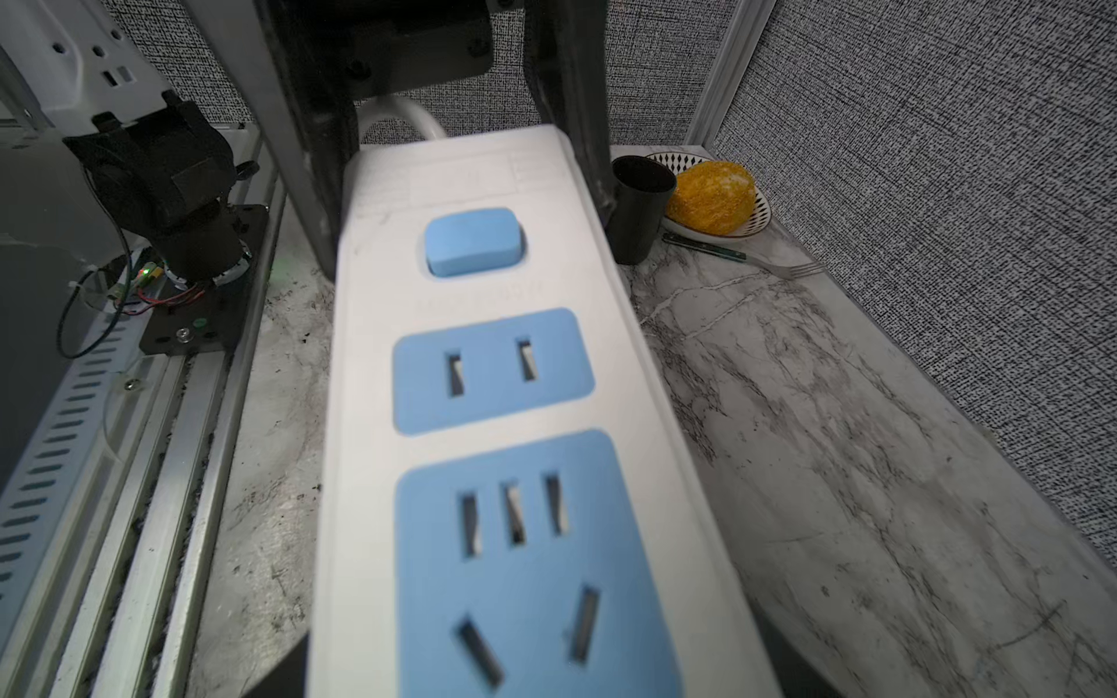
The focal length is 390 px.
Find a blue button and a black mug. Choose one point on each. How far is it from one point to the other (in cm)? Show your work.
Blue button: pixel (475, 241), depth ~ 8.5 cm
Black mug: pixel (646, 180), depth ~ 51.0 cm
Offset across the image ~ 22.8 cm
Depth offset = 51.0 - 8.5 = 42.5 cm
Distance = sqrt(offset across the image**2 + depth offset**2) = sqrt(22.8**2 + 42.5**2) = 48.2 cm
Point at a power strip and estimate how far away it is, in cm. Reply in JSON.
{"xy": [498, 301], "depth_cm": 8.2}
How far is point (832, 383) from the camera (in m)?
0.450
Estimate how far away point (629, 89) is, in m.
0.722
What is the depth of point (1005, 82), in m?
0.397
